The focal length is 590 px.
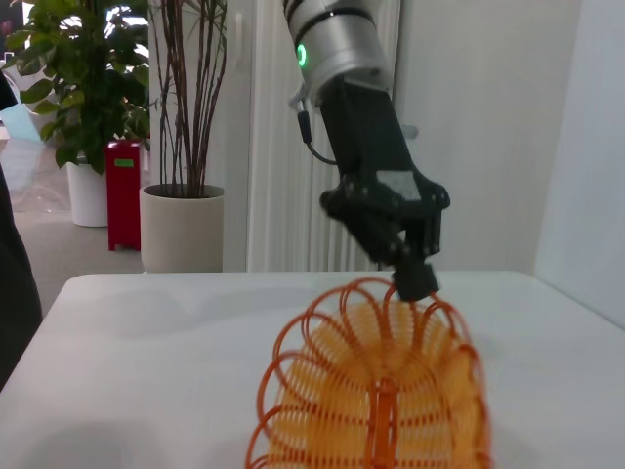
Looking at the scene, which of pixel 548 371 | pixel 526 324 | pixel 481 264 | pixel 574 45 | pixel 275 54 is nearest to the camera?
pixel 548 371

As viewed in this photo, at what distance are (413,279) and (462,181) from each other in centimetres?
90.5

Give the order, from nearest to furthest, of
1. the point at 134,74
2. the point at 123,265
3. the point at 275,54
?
the point at 275,54 < the point at 123,265 < the point at 134,74

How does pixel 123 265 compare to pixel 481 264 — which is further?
pixel 123 265

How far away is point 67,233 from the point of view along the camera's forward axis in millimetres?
3569

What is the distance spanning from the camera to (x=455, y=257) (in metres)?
1.282

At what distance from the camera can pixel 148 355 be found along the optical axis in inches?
20.08

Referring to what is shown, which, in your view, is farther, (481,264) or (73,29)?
(73,29)

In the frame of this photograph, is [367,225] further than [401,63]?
No

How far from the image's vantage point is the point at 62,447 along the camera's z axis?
0.382m

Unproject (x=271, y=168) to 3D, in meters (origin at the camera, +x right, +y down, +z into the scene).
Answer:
(-0.134, -0.193, 1.699)

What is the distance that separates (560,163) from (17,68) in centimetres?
325.4

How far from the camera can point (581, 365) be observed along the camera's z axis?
0.538 m

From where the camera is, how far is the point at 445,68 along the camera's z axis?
1383mm

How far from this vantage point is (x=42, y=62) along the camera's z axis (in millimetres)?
3270

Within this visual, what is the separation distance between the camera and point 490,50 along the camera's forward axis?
116.7 centimetres

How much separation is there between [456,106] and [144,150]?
2.493 metres

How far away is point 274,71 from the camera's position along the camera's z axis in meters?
1.649

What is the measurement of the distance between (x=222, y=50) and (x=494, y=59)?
1514 millimetres

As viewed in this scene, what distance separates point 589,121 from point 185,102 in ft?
6.275

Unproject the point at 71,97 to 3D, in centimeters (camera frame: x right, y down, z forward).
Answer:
(-139.7, -78.4, 338.0)

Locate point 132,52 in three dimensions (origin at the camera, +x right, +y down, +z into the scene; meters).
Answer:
(-1.106, -1.089, 3.541)

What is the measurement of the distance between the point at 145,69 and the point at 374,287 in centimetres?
320.7
